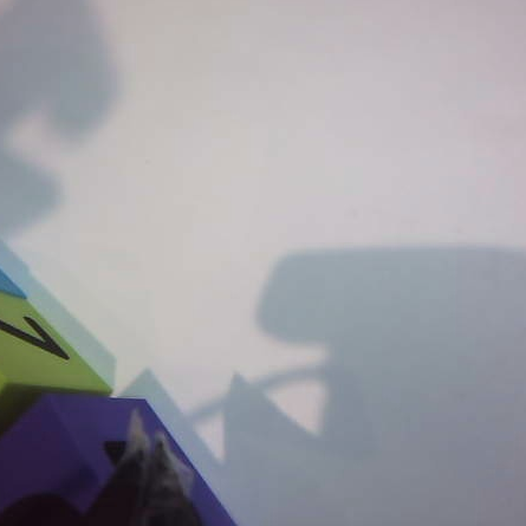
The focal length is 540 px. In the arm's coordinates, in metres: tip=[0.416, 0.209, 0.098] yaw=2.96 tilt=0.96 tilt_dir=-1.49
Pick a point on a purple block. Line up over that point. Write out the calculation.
Purple block: at (50, 467)
Spot straight below the gripper: (246, 449)
Offset right in the image ≈ -0.029 m
Offset up in the image ≈ -0.004 m
Image right, in the arm's axes = (cos(yaw), sin(yaw)) = (cos(2.96), sin(2.96)) = (-0.984, 0.181)
Image up, in the arm's axes = (-sin(yaw), cos(yaw)) = (-0.181, -0.984)
Move = offset right × image right + offset up × image up = -0.029 × (-0.984, 0.181) + (-0.004) × (-0.181, -0.984) = (0.029, -0.001) m
New position = tip + move = (0.416, 0.209) + (0.029, -0.001) = (0.445, 0.208) m
Distance to move = √(0.029² + (-0.001)²) = 0.029 m
Lined up to begin with (within 0.02 m)? 0.029 ≥ 0.02, so no
